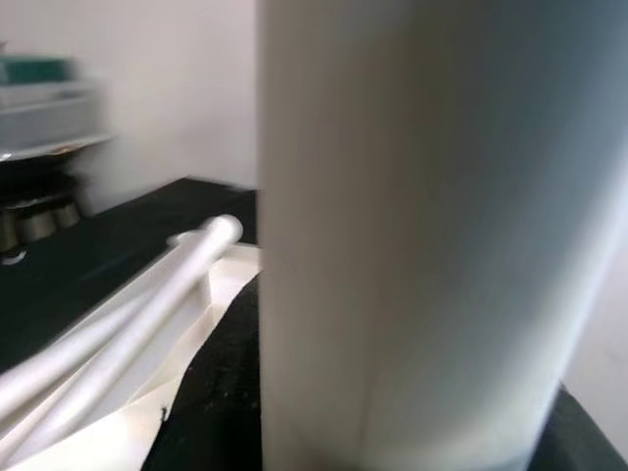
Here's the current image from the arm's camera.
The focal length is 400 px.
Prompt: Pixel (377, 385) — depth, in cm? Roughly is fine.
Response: Approx. 6 cm

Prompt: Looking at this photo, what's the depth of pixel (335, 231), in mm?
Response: Approx. 58 mm

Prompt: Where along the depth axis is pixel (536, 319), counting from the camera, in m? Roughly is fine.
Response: Approx. 0.06 m

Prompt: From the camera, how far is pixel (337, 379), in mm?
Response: Approx. 64 mm

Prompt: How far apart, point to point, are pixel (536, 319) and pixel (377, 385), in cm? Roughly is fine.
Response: Approx. 3 cm

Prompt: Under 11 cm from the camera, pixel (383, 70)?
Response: Yes

